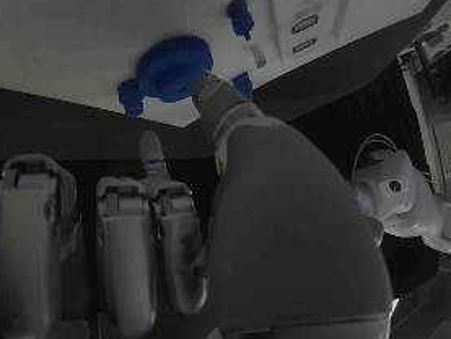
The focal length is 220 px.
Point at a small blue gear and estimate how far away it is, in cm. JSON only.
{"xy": [166, 72], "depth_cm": 15.4}
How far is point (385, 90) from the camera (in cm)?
111.3
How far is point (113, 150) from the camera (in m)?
0.325
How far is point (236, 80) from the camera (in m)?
0.234
